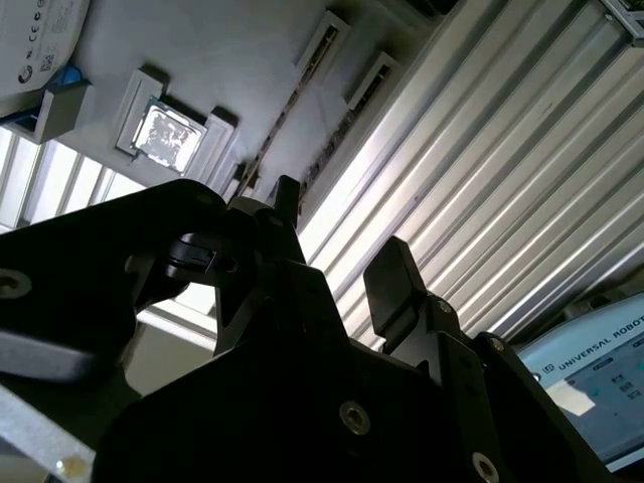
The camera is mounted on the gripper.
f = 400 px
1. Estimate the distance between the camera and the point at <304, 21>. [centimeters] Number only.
22.7
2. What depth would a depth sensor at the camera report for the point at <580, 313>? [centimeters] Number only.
31.6
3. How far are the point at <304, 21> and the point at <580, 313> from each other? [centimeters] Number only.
29.8
